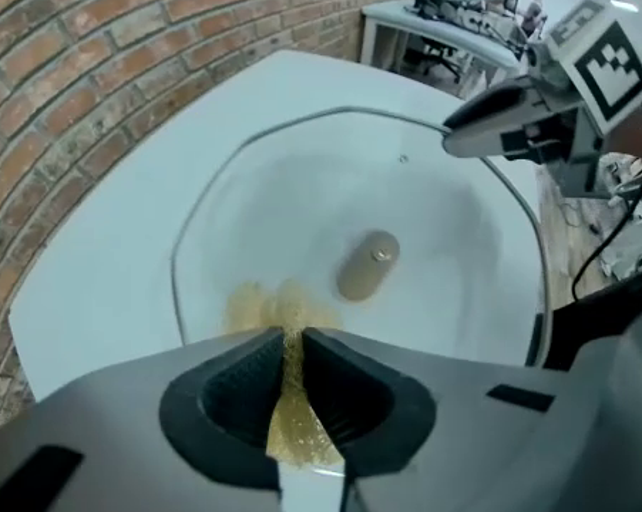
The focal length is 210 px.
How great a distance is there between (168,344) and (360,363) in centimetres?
18.7

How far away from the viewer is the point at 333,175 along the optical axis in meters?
0.242

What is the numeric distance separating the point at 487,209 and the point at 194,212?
0.352 metres

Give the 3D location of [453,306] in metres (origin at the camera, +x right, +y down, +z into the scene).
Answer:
(0.125, 0.050, 0.193)

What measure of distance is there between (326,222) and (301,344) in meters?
0.135

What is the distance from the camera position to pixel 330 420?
0.092 meters

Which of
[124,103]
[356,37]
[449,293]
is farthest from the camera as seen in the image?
[356,37]

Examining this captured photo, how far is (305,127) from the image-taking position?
0.269 meters

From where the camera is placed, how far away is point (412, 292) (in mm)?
197

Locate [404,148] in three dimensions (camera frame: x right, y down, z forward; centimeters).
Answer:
(11.9, -14.2, 26.5)

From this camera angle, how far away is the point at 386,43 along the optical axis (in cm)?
118.7

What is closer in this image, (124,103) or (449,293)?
(449,293)

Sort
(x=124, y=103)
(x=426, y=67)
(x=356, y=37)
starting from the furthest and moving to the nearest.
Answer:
1. (x=426, y=67)
2. (x=356, y=37)
3. (x=124, y=103)

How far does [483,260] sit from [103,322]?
0.415 m

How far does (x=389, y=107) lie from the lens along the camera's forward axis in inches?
11.74

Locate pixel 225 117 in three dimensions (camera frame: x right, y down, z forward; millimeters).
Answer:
(-147, -218, 272)

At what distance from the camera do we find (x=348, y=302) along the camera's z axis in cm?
19.1

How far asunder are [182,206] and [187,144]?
0.116 metres

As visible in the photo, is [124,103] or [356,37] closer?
[124,103]

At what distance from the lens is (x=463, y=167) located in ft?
0.844

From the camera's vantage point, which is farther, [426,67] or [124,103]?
[426,67]

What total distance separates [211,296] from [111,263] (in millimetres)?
142

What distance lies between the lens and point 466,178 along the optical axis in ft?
0.820
